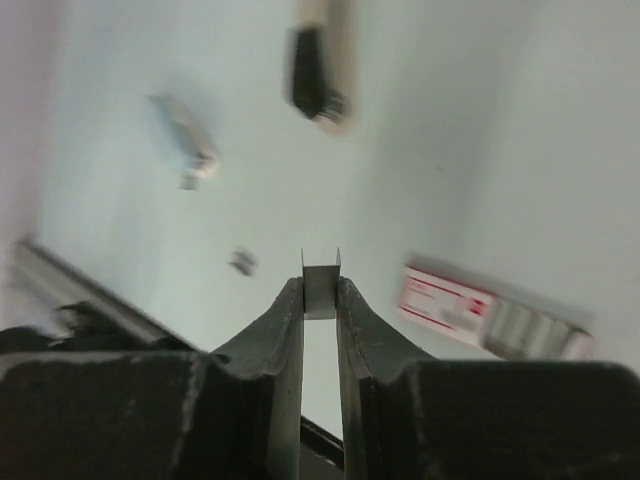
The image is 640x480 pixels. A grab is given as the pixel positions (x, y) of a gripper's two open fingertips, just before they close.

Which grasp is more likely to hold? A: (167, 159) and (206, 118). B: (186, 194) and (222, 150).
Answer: A

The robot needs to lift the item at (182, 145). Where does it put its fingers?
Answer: [[186, 184], [196, 110]]

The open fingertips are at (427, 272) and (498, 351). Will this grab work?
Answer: No

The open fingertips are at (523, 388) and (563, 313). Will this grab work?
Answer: No

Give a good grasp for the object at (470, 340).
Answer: [[468, 360], [493, 276]]

